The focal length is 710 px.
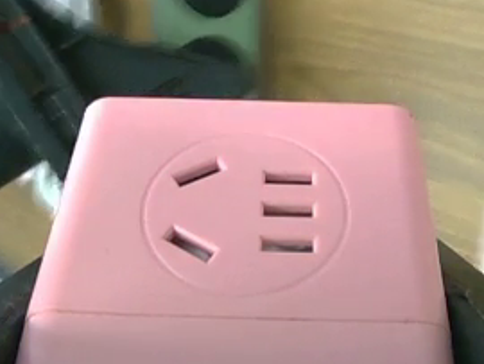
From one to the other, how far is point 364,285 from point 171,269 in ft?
0.092

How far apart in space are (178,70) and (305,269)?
234 mm

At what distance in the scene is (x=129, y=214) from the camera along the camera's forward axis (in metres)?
0.111

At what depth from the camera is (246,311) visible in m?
0.099

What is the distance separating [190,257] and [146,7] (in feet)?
1.082

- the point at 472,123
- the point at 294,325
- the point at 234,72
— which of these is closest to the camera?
the point at 294,325

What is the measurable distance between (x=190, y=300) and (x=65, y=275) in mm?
19

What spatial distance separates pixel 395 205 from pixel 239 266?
2.6 centimetres

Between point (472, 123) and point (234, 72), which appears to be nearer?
point (472, 123)

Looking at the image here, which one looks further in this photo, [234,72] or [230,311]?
[234,72]

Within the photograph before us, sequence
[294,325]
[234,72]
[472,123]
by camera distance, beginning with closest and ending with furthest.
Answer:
[294,325], [472,123], [234,72]

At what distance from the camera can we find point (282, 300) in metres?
0.100

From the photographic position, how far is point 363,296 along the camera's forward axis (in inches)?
3.93

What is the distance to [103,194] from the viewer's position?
114mm

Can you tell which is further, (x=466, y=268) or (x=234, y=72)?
(x=234, y=72)

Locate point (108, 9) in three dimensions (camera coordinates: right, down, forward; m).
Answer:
(-0.081, -0.105, 0.433)

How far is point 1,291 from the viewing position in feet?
0.364

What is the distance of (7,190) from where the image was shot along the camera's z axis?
555 millimetres

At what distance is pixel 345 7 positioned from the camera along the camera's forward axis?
32.5 centimetres

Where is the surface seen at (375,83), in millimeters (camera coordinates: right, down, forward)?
(62, -45, 323)

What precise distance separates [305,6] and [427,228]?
9.77 inches

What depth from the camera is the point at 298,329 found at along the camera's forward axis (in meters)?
0.097

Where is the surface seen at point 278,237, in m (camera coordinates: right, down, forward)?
(0.006, 0.008, 0.107)
